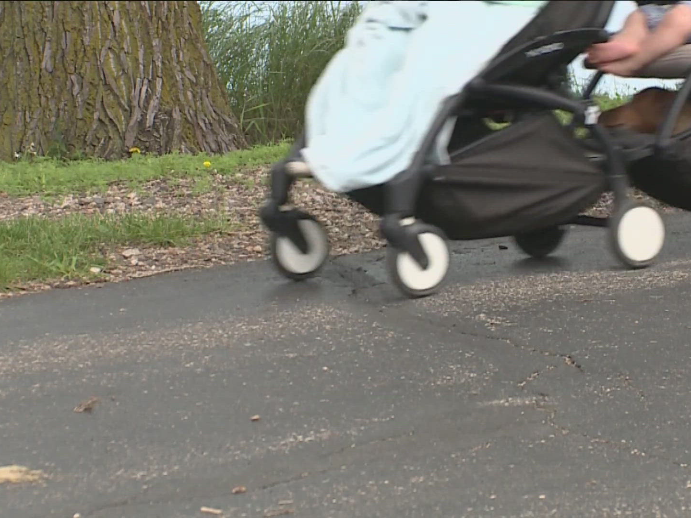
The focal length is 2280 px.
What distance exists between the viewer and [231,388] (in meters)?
6.57

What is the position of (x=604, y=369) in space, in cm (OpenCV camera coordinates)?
(77, 33, 678)

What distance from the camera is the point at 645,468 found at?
17.6 ft

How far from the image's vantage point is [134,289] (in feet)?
30.4

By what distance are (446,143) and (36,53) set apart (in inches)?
257

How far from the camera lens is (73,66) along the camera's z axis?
1422 cm

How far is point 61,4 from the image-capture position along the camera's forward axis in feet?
46.3

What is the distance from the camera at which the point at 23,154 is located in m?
14.3

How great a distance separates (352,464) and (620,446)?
688 millimetres

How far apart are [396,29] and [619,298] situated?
4.27 feet

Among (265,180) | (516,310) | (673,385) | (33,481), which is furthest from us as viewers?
(265,180)

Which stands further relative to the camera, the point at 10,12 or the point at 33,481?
the point at 10,12

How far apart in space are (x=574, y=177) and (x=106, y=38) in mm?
6129

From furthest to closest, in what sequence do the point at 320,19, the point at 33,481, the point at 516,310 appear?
the point at 320,19, the point at 516,310, the point at 33,481

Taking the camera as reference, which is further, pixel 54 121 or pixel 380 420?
pixel 54 121

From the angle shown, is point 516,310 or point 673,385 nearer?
point 673,385

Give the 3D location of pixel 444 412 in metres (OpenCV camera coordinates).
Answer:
(0.26, 0.41, 6.09)

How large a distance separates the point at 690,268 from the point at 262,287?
5.75ft

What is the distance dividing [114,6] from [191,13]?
79 centimetres

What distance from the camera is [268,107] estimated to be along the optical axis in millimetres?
17403

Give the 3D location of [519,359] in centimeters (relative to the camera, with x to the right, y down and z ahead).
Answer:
(53, 31, 700)

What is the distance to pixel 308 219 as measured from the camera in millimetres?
9109

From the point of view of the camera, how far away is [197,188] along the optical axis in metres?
12.7
